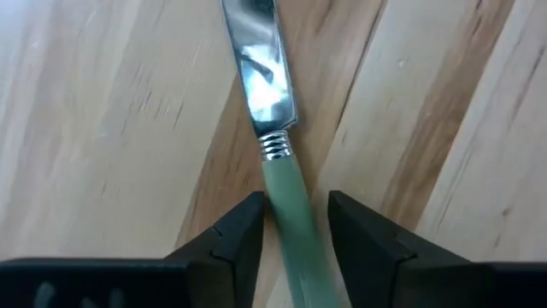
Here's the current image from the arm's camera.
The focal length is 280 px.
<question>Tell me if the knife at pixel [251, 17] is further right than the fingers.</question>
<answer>no</answer>
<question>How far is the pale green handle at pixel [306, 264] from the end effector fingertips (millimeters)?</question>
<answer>25 mm.</answer>
